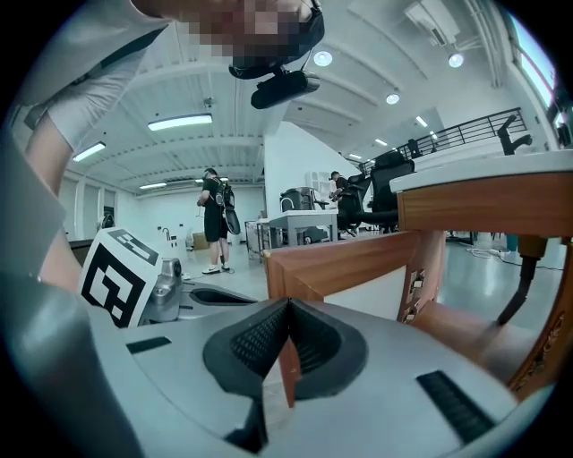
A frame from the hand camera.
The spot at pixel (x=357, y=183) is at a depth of 142.2 cm.
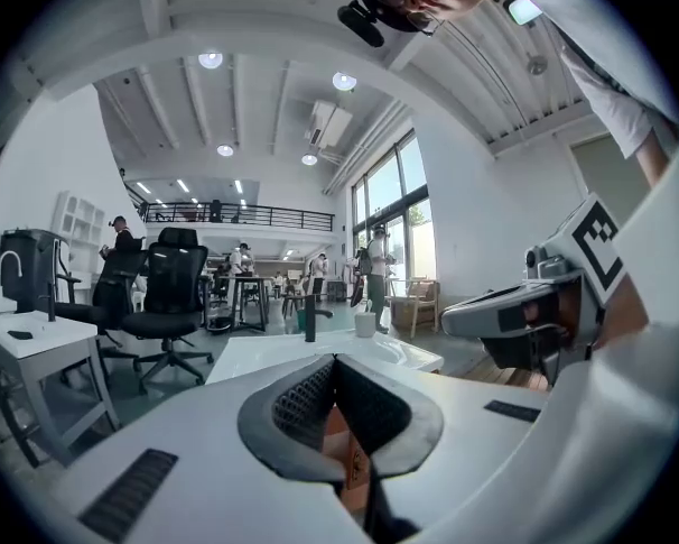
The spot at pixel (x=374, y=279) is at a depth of 202.6 cm.
